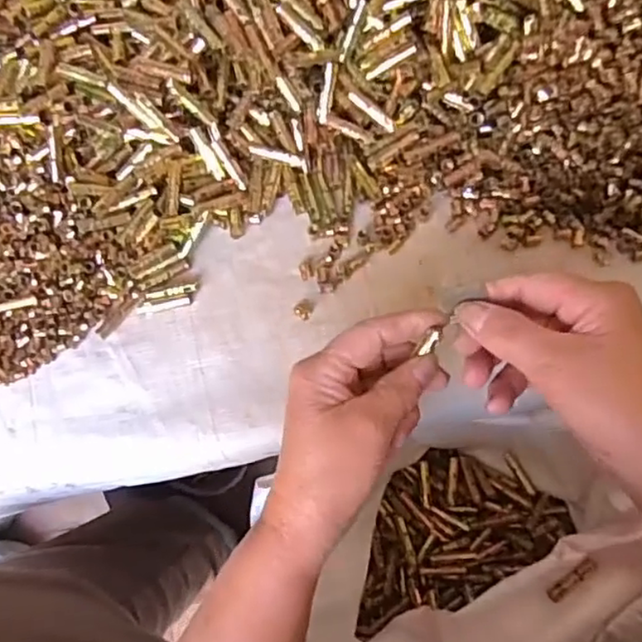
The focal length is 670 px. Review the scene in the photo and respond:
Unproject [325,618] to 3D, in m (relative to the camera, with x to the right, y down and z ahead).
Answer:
(0.002, 0.222, 0.468)

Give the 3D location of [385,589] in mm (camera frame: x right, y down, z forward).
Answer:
(54, 237, 559)

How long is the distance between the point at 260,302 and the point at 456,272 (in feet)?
0.464

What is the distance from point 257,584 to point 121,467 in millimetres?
193

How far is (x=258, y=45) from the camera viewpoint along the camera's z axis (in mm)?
481

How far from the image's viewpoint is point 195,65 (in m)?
0.479

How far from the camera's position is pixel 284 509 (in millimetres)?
337

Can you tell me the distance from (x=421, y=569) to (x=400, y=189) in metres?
0.316

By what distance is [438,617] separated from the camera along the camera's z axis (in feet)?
1.561

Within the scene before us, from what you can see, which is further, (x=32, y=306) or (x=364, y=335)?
(x=32, y=306)

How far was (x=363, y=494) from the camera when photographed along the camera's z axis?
0.338 metres

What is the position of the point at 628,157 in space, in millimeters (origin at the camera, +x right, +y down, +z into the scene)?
(196, -101, 465)

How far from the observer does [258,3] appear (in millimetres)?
475

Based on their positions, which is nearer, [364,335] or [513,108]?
[364,335]

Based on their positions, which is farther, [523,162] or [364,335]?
[523,162]

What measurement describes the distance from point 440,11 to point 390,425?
28.2cm

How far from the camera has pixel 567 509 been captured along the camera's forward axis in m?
0.567

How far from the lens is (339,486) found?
13.19 inches

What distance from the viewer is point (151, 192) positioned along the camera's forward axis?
49.8 cm

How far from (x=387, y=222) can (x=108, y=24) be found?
0.262 m

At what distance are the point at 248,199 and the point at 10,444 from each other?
9.95 inches
